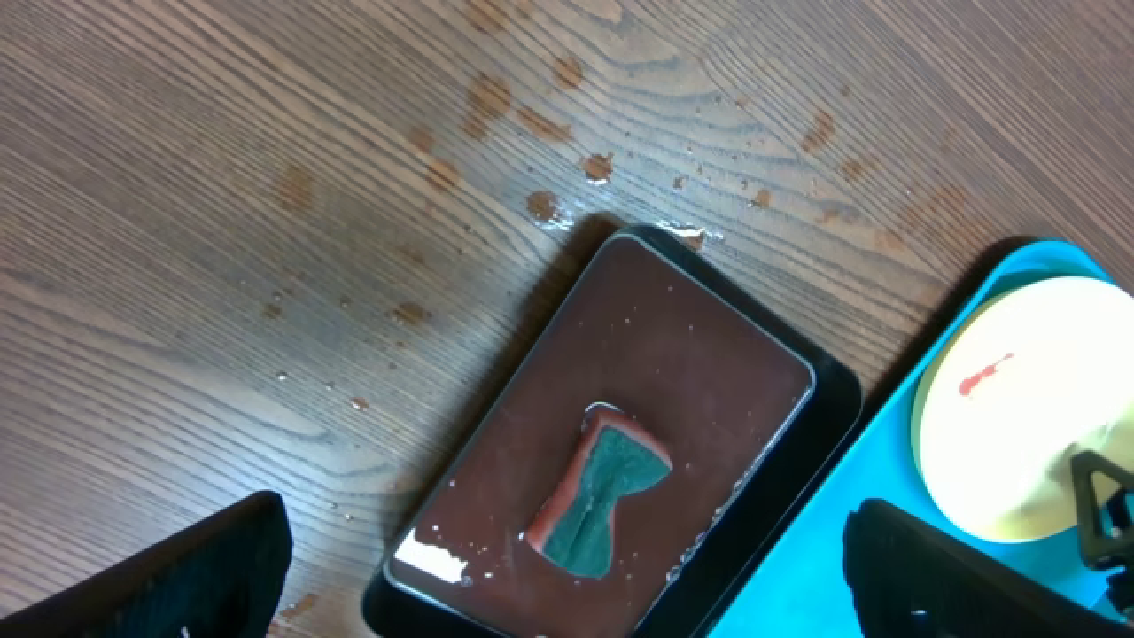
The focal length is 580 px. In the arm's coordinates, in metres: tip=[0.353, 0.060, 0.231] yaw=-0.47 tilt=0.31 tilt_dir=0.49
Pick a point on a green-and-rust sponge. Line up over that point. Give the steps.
Green-and-rust sponge: pixel (621, 461)
Going straight down, the gripper lands at: (490, 296)
Offset right in the image ≈ 0.071 m
Offset up in the image ≈ -0.093 m
Image right, in the arm's axes = (cos(yaw), sin(yaw)) = (cos(-0.47), sin(-0.47)) = (0.892, -0.453)
Image up, in the arm's axes = (-sin(yaw), cos(yaw)) = (0.453, 0.892)
Move = offset right · image right + offset up · image up = 0.071 · (0.892, -0.453) + (-0.093) · (0.453, 0.892) = (0.021, -0.115) m
New position = tip + move = (0.353, 0.060) + (0.021, -0.115) = (0.374, -0.055) m
Length of the move = √(0.021² + (-0.115)²) = 0.117 m
Lined up already (within 0.02 m)? 0.117 ≥ 0.02, so no
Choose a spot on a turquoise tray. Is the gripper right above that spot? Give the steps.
Turquoise tray: pixel (792, 601)
Going straight down, the gripper lands at: (490, 296)
Offset right in the image ≈ 0.207 m
Offset up in the image ≈ -0.221 m
Image right, in the arm's axes = (cos(yaw), sin(yaw)) = (cos(-0.47), sin(-0.47)) = (0.892, -0.453)
Image up, in the arm's axes = (-sin(yaw), cos(yaw)) = (0.453, 0.892)
Move = offset right · image right + offset up · image up = 0.207 · (0.892, -0.453) + (-0.221) · (0.453, 0.892) = (0.085, -0.291) m
New position = tip + move = (0.353, 0.060) + (0.085, -0.291) = (0.438, -0.231) m
Length of the move = √(0.085² + (-0.291)²) = 0.303 m
Lined up (within 0.02 m)? 0.303 ≥ 0.02, so no
